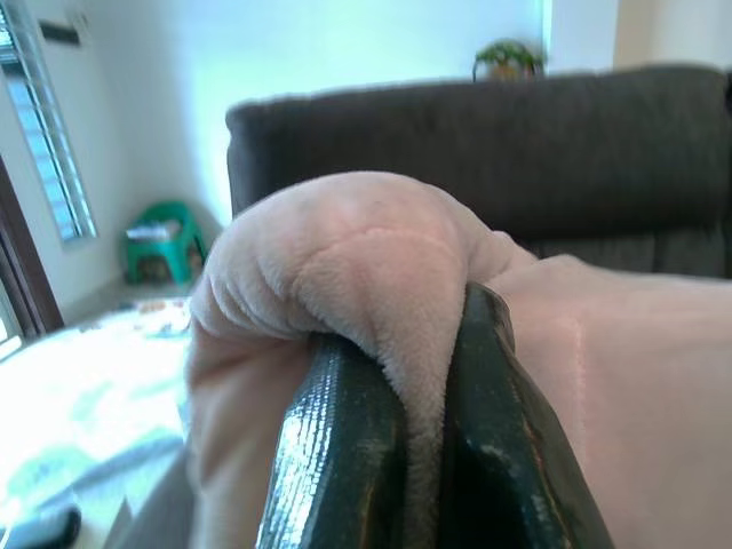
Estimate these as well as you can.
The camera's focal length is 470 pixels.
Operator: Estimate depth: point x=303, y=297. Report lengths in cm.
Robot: Roughly 6.7cm.
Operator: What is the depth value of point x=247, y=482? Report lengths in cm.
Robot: It's about 10.3cm away.
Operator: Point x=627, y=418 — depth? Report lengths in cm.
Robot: About 9.0cm from the camera.
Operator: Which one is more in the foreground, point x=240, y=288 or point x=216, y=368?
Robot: Looks like point x=240, y=288.
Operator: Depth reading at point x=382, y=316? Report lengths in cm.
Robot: 6.2cm or so.
